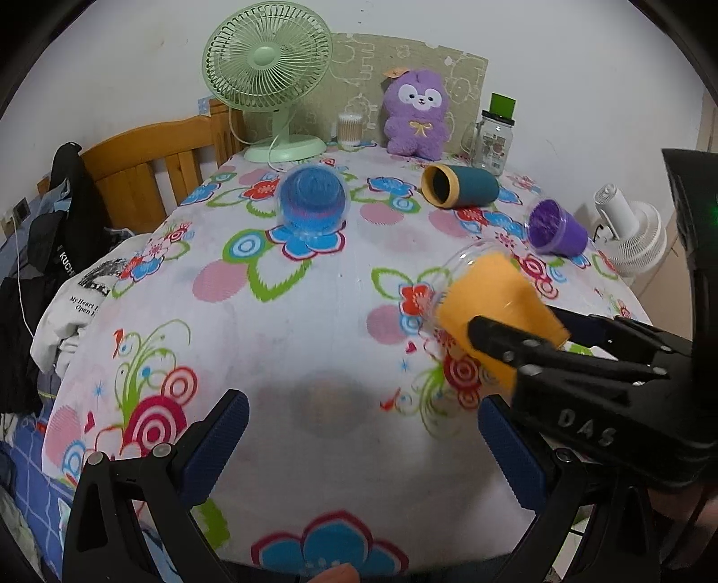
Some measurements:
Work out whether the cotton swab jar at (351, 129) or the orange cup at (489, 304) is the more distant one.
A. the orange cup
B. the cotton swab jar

B. the cotton swab jar

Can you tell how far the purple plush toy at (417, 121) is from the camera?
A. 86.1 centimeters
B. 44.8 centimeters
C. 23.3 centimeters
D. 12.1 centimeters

B. 44.8 centimeters

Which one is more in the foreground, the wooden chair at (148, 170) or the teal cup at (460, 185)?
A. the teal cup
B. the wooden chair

A. the teal cup

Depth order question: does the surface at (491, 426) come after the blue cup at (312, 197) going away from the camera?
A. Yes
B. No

B. No

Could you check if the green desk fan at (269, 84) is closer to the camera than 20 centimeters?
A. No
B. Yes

A. No

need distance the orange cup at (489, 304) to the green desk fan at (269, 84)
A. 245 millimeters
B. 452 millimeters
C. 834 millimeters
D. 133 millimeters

B. 452 millimeters

